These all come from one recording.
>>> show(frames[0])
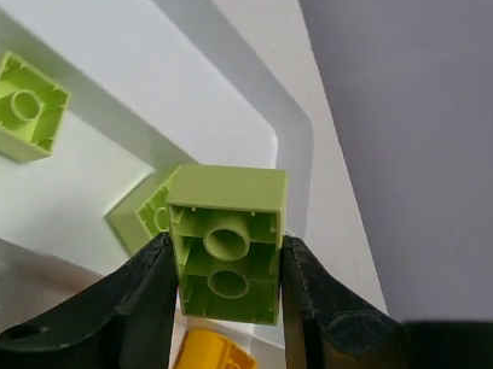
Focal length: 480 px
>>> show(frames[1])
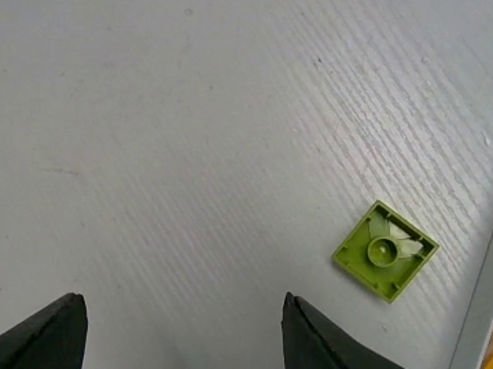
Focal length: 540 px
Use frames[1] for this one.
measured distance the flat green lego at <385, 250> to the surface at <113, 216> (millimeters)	136
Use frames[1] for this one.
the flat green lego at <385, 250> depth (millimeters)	234
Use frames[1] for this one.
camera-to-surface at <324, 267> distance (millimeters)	254
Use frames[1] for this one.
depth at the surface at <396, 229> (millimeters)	236
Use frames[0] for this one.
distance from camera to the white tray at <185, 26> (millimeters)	314
